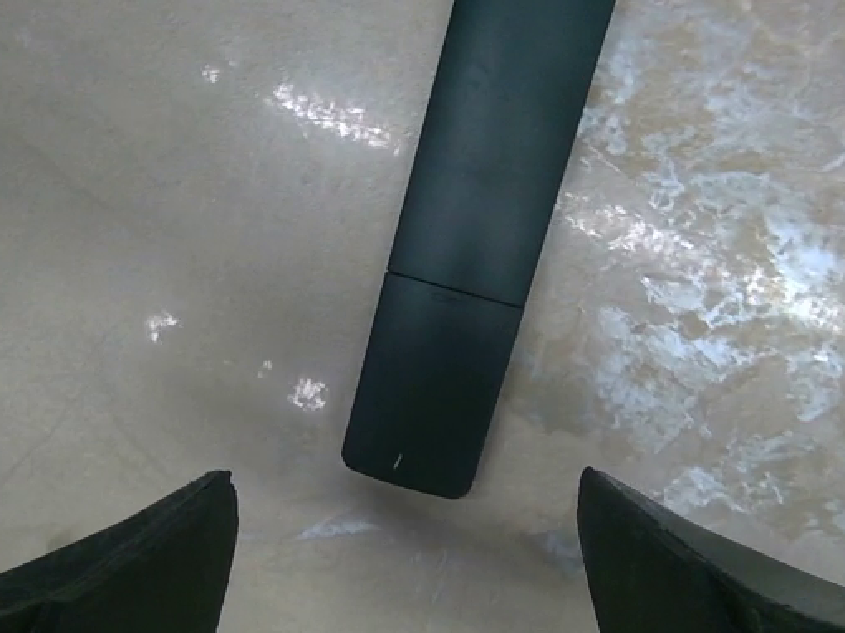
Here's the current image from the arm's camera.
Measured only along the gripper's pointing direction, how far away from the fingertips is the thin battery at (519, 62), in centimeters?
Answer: approx. 8.4 cm
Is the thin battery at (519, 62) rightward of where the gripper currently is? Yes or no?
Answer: yes
